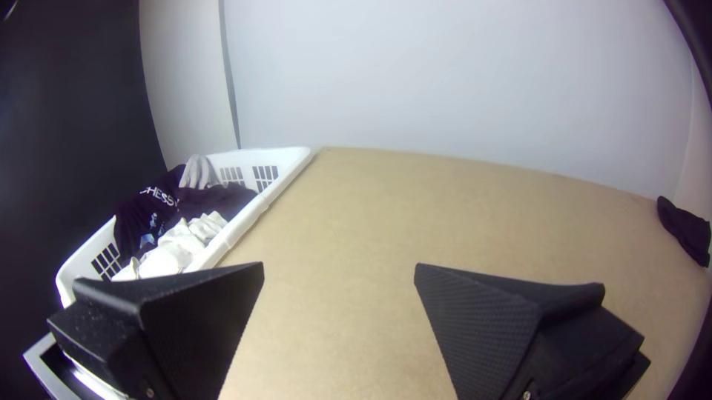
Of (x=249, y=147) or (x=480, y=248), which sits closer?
(x=480, y=248)

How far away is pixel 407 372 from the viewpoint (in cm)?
17.3

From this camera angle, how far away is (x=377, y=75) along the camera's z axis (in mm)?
591

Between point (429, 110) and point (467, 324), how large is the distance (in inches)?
24.76

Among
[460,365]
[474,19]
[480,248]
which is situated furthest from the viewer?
[474,19]

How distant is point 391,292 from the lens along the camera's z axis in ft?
0.816

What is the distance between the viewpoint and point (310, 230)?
0.342 meters

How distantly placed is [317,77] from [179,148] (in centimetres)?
75.7

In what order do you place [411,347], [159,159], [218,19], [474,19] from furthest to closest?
[159,159] → [218,19] → [474,19] → [411,347]

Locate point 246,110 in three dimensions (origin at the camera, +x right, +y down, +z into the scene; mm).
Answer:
(-306, -318, 782)

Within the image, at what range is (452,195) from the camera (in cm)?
39.5

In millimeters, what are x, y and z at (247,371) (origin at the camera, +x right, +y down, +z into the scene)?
(-78, 144, 177)

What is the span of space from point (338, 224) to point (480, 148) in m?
0.489

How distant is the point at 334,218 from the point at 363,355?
0.206 metres

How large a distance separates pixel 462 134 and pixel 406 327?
0.554 meters

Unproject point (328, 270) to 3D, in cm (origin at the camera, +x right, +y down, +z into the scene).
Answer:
(-1.0, 7.3, 28.2)

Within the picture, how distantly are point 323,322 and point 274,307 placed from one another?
53 mm

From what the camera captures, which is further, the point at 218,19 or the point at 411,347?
the point at 218,19

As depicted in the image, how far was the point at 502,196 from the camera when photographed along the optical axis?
15.11 inches

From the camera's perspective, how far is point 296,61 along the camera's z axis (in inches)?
25.12

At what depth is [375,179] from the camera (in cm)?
45.3

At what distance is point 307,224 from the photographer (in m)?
0.353
